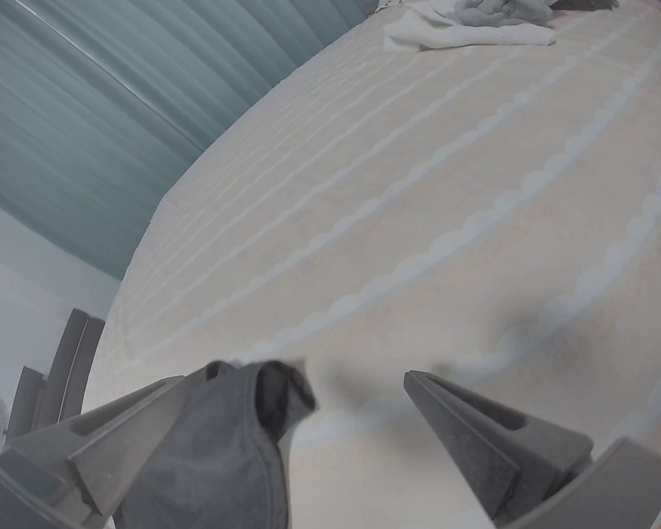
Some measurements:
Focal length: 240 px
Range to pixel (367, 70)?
Roughly 402 millimeters
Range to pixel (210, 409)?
Roughly 154 millimeters
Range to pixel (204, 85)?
Roughly 1037 millimeters
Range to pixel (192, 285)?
Roughly 331 millimeters
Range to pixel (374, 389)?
Roughly 136 millimeters
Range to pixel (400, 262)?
Roughly 172 millimeters
